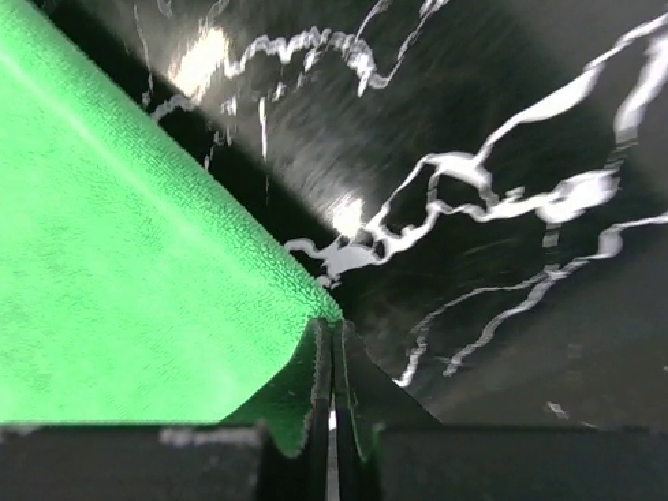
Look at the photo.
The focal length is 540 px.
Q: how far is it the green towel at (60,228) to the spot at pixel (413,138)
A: ~11.5 centimeters
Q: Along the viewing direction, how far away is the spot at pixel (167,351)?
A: ~17.7 centimeters
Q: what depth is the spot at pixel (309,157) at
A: ~17.0 centimeters
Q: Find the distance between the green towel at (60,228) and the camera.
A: ~17.2 centimeters
